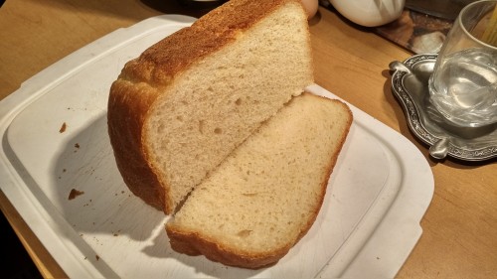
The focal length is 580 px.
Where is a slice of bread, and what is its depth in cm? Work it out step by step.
Location: (265, 187)
Endpoints: (196, 254), (345, 105)
Size in the image = sqrt((345 - 196)^2 + (254 - 105)^2) = 211 px
True size ≈ 12.5 cm
Depth = focal length * true size / size in the image = 580 * 12.5 / 211 = 34.4 cm
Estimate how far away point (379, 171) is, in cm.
36.3
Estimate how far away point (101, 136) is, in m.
0.39
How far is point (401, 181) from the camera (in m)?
0.36
